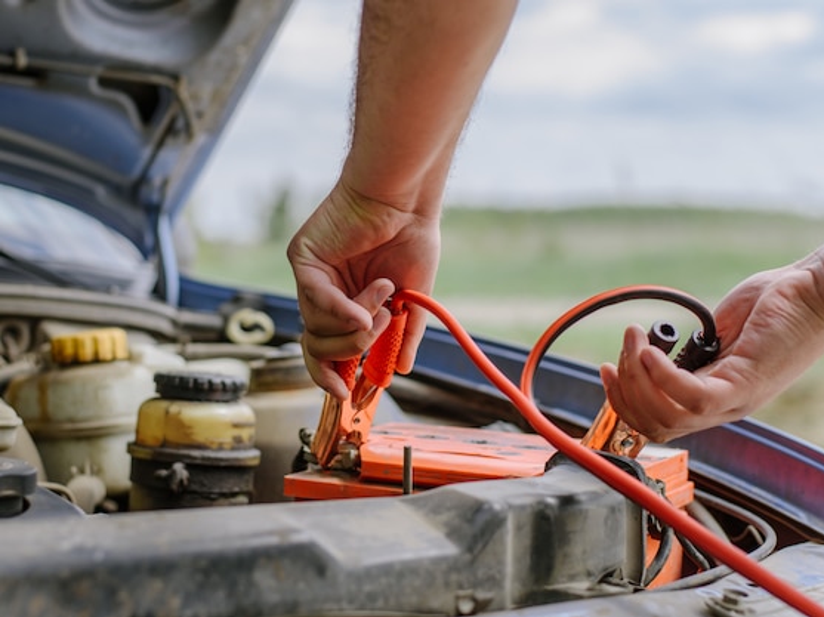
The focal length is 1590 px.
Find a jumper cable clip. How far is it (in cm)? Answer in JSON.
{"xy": [361, 398], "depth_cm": 97.7}
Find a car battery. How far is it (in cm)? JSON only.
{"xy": [474, 465], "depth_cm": 91.3}
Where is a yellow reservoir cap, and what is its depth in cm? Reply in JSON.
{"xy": [90, 346], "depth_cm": 119.0}
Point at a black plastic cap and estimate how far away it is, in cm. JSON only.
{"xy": [198, 386], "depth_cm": 105.5}
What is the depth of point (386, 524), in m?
0.77
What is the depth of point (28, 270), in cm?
151.3
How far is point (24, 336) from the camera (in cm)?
138.1
